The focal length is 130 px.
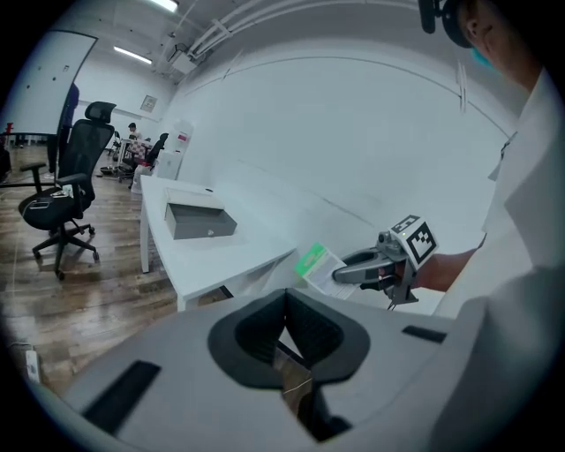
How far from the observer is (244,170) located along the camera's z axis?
91.0 cm

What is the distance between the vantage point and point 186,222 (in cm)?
42.4

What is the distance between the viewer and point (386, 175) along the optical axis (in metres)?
0.513

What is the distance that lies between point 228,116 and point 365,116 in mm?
1193

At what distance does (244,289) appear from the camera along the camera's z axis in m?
0.918

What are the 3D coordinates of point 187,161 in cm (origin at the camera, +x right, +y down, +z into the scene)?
(-121.6, -81.5, 137.5)

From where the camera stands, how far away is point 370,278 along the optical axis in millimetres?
193

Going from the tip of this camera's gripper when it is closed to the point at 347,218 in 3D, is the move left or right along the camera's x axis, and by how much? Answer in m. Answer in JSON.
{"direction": "right", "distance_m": 0.302}

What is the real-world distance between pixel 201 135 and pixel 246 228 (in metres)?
1.444

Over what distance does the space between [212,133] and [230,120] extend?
0.286 meters

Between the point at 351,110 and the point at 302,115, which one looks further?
the point at 302,115

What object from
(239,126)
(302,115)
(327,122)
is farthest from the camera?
(239,126)

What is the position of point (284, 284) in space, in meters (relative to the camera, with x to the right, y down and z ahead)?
(0.008, 0.366, 0.770)

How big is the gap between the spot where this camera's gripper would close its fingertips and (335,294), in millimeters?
166

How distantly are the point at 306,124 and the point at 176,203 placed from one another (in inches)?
31.54

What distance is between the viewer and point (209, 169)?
3.672 ft

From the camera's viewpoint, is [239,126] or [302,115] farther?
[239,126]

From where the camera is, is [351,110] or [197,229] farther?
[351,110]

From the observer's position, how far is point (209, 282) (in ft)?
0.910

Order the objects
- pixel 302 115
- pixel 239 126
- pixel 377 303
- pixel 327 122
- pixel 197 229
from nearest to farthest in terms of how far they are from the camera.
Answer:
pixel 197 229 → pixel 377 303 → pixel 327 122 → pixel 302 115 → pixel 239 126

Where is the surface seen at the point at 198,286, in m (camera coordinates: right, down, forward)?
(-0.190, 0.137, 0.250)

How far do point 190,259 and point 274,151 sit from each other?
0.771 metres

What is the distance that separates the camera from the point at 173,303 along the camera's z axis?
2.328ft

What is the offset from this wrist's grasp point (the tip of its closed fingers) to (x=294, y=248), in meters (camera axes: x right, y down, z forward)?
(0.051, 0.072, 0.590)

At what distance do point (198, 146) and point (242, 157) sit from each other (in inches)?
34.21

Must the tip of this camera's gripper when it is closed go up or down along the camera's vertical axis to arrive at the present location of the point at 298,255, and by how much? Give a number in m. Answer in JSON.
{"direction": "down", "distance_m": 0.117}

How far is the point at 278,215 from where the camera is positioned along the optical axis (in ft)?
2.570
